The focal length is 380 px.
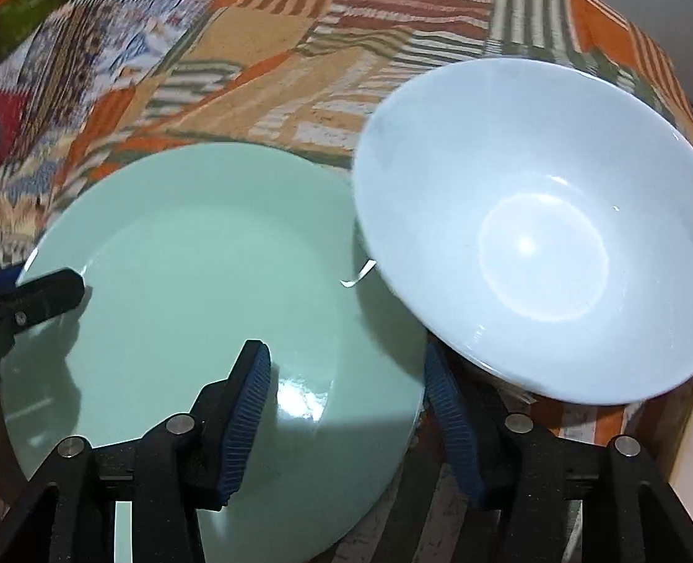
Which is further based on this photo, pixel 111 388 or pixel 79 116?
pixel 79 116

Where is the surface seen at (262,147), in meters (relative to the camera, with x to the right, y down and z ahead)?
(-0.038, -0.061, 0.164)

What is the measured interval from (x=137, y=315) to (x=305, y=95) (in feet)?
0.538

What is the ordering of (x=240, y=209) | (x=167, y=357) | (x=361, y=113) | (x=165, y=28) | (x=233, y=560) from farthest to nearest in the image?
(x=165, y=28) > (x=361, y=113) > (x=240, y=209) > (x=167, y=357) > (x=233, y=560)

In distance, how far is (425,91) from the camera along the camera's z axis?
0.134m

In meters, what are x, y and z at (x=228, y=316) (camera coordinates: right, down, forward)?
(-0.047, 0.014, 0.147)

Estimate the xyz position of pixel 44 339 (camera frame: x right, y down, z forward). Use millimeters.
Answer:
(-143, 30, 140)

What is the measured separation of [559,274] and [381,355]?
7.9cm

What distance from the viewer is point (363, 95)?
8.19 inches

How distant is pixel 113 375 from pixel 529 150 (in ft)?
0.668

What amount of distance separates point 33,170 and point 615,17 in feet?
2.895

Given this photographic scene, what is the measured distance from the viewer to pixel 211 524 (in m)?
0.104

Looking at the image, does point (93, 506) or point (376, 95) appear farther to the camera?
point (376, 95)

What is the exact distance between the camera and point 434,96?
136mm

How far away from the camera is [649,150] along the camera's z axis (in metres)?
0.117

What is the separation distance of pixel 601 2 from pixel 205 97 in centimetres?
58.5

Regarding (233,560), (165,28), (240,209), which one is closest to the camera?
(233,560)

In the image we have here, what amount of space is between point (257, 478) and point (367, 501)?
3.7 cm

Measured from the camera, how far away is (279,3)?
1.273ft

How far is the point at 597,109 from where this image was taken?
129 millimetres

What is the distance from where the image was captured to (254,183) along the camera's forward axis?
0.164 metres

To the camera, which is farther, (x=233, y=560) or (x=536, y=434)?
(x=233, y=560)

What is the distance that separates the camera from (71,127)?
453 mm
